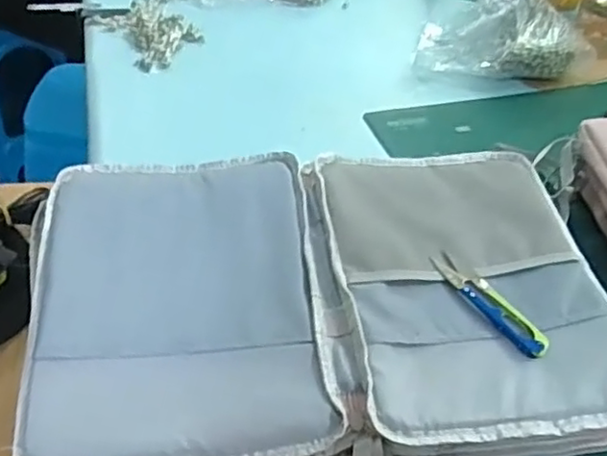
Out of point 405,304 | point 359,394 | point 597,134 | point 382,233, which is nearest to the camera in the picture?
point 359,394

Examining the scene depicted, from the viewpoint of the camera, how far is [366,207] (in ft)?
1.91

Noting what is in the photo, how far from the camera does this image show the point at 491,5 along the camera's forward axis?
38.30 inches

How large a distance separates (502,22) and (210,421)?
0.75 meters

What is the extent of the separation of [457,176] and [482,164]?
1.28 inches

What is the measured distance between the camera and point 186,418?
440 mm

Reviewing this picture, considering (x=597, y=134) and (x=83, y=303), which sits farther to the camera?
(x=597, y=134)

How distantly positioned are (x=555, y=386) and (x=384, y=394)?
5.01 inches

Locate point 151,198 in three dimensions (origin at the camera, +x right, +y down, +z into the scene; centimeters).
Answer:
(-12.9, -2.4, 55.2)

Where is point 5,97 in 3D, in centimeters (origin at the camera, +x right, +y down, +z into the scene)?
(-77.8, -33.8, 172.4)

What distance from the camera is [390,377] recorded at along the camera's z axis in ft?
1.49

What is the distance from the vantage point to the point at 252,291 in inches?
19.73

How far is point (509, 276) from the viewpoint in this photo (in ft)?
1.77

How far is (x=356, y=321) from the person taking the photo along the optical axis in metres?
0.48

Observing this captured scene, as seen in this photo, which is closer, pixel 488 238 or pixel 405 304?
pixel 405 304

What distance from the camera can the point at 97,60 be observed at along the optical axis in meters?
0.92

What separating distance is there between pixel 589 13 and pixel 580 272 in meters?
0.75

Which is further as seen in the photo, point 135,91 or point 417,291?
point 135,91

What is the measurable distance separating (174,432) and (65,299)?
0.435ft

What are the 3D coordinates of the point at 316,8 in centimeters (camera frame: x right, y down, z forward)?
(2.2, -36.2, 109.3)

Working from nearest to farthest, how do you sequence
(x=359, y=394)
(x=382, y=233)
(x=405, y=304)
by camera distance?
(x=359, y=394), (x=405, y=304), (x=382, y=233)

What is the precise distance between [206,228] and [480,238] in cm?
23.8

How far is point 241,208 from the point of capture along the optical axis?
1.805ft
